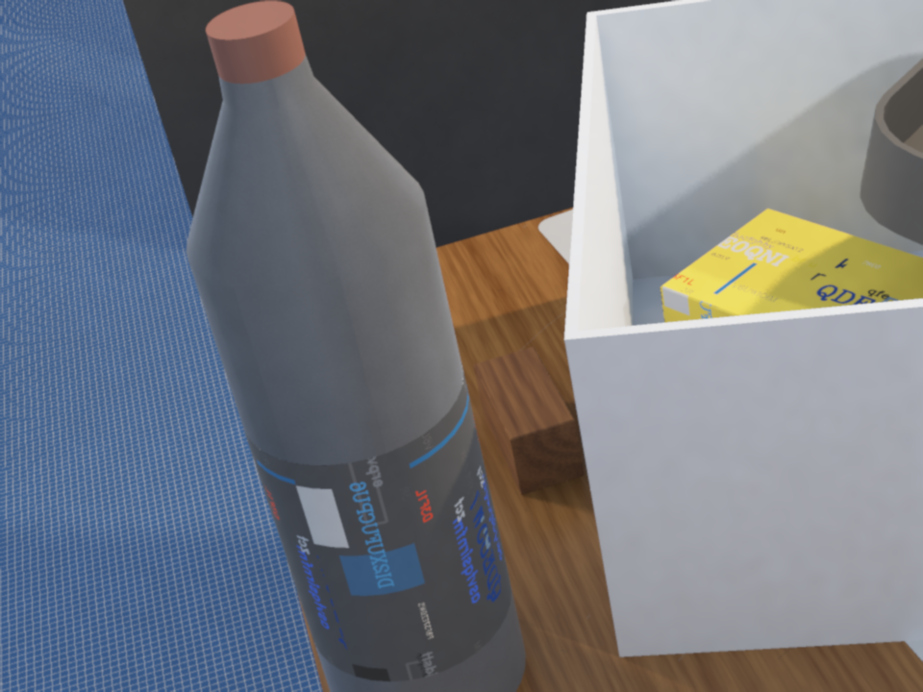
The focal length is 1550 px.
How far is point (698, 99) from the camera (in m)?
0.84
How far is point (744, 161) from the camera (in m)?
0.86
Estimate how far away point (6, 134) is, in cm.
315.3
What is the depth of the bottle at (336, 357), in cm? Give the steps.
Actual size ~ 8.5 cm
Edge pixels: (228, 382), (454, 331)
Size in pixels = sqrt((454 - 228)**2 + (382 - 331)**2) = 232 px
Distance = focal length * actual size / size in pixels = 1550 * 8.5 / 232 = 56.8 cm
